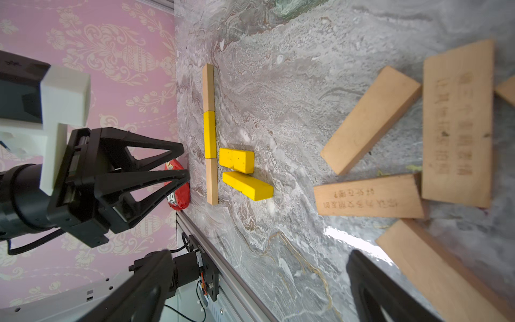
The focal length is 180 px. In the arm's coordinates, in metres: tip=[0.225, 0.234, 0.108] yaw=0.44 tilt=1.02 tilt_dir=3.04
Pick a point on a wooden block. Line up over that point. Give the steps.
Wooden block: pixel (392, 94)
Spot straight below the gripper: (353, 222)
Error right in the image ≈ 0.032 m
Error up in the image ≈ 0.089 m
Image right, in the arm's axes = (cos(yaw), sin(yaw)) = (cos(0.44), sin(0.44)) = (0.905, 0.426)
Image up, in the arm's axes = (-sin(yaw), cos(yaw)) = (-0.426, 0.905)
Move = error right × image right + error up × image up = 0.032 × (0.905, 0.426) + 0.089 × (-0.426, 0.905) = (-0.009, 0.094) m
New position = tip + move = (0.225, 0.234) + (-0.009, 0.094) = (0.216, 0.328) m
Distance to move = √((-0.009)² + 0.094²) = 0.094 m
Already lined up (within 0.02 m)? 0.094 ≥ 0.02, so no
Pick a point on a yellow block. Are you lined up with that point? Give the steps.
Yellow block: pixel (258, 190)
Spot straight below the gripper: (353, 222)
Error right in the image ≈ -0.101 m
Error up in the image ≈ 0.012 m
Image right, in the arm's axes = (cos(yaw), sin(yaw)) = (cos(0.44), sin(0.44)) = (0.905, 0.426)
Image up, in the arm's axes = (-sin(yaw), cos(yaw)) = (-0.426, 0.905)
Move = error right × image right + error up × image up = -0.101 × (0.905, 0.426) + 0.012 × (-0.426, 0.905) = (-0.097, -0.032) m
New position = tip + move = (0.225, 0.234) + (-0.097, -0.032) = (0.128, 0.202) m
Distance to move = √((-0.097)² + (-0.032)²) = 0.102 m
Lined up (within 0.02 m)? 0.102 ≥ 0.02, so no
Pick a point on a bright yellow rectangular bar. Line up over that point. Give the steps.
Bright yellow rectangular bar: pixel (210, 132)
Spot straight below the gripper: (353, 222)
Error right in the image ≈ -0.282 m
Error up in the image ≈ 0.096 m
Image right, in the arm's axes = (cos(yaw), sin(yaw)) = (cos(0.44), sin(0.44)) = (0.905, 0.426)
Image up, in the arm's axes = (-sin(yaw), cos(yaw)) = (-0.426, 0.905)
Move = error right × image right + error up × image up = -0.282 × (0.905, 0.426) + 0.096 × (-0.426, 0.905) = (-0.296, -0.033) m
New position = tip + move = (0.225, 0.234) + (-0.296, -0.033) = (-0.071, 0.201) m
Distance to move = √((-0.296)² + (-0.033)²) = 0.298 m
Already lined up (within 0.02 m)? 0.298 ≥ 0.02, so no
